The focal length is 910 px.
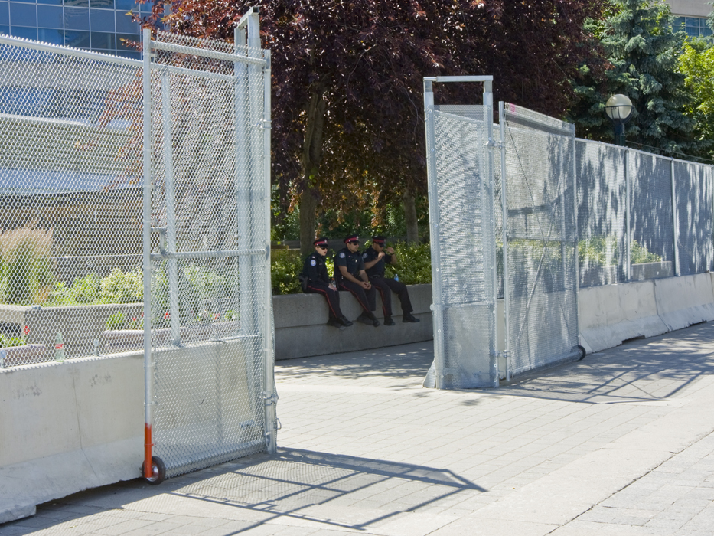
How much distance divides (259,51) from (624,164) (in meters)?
8.62

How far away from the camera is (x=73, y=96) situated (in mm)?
5845

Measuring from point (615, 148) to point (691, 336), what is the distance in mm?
3368

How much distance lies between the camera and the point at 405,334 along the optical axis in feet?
48.5

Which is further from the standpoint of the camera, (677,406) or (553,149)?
(553,149)

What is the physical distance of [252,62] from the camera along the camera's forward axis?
6.90 m

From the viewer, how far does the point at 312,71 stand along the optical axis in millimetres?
13536

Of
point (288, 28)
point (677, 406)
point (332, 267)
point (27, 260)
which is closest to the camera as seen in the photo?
point (27, 260)

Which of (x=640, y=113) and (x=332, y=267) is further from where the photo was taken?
(x=640, y=113)

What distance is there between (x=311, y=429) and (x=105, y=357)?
7.76 feet

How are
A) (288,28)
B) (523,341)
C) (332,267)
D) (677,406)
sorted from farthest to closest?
(332,267), (288,28), (523,341), (677,406)

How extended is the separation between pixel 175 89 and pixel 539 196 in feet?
18.9

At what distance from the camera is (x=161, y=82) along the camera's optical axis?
630 centimetres

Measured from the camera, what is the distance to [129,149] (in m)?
6.26

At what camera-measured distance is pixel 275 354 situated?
12.8m

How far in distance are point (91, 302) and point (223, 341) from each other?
3.84ft

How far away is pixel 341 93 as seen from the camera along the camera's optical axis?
14655 millimetres

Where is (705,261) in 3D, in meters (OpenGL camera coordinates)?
(7.09, 0.13, -18.45)

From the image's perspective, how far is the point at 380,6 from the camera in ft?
43.9

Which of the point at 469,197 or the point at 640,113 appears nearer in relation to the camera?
the point at 469,197

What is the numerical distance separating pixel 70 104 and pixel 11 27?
4352cm

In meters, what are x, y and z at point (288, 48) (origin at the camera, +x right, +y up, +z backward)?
(-0.98, 3.16, -13.04)

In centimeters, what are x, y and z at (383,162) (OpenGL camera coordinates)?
(50, 196, -1689)
